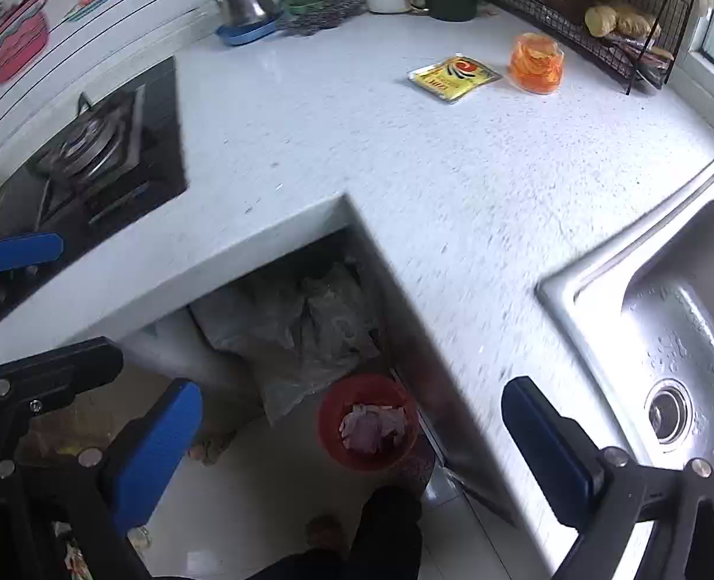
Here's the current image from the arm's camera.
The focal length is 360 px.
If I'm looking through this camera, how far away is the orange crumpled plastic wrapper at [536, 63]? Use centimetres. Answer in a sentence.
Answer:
The camera is separated from the orange crumpled plastic wrapper at [536, 63] by 27.3 centimetres.
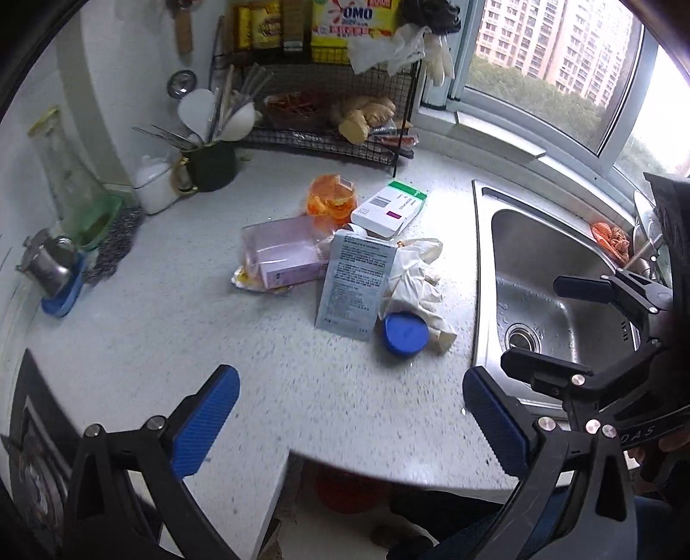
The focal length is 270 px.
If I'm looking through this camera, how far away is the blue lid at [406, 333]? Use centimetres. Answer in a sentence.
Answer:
The camera is separated from the blue lid at [406, 333] by 24.9 centimetres.
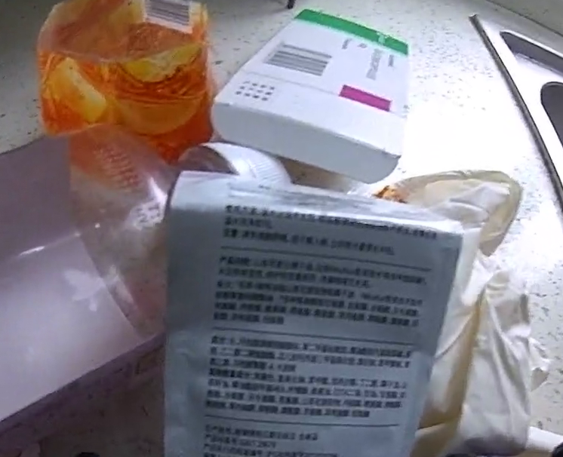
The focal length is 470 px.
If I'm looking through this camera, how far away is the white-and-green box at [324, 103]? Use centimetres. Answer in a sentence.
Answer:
The camera is separated from the white-and-green box at [324, 103] by 13.8 centimetres.
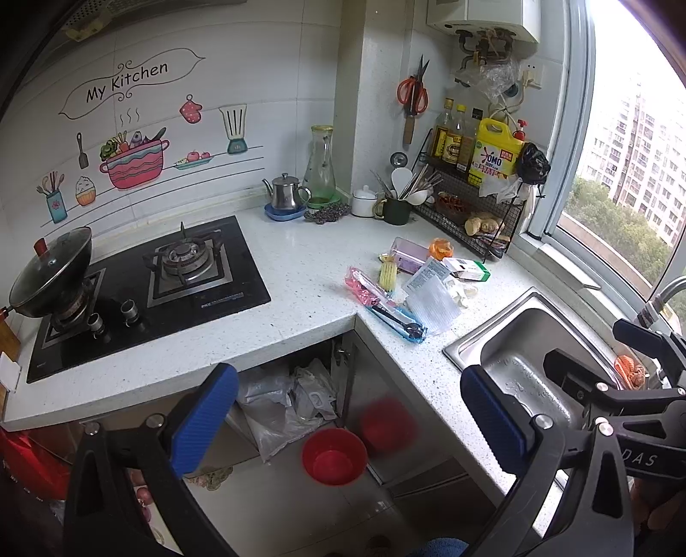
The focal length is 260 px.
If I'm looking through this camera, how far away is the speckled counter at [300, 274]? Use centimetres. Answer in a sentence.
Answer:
The camera is separated from the speckled counter at [300, 274] by 56.7 centimetres.
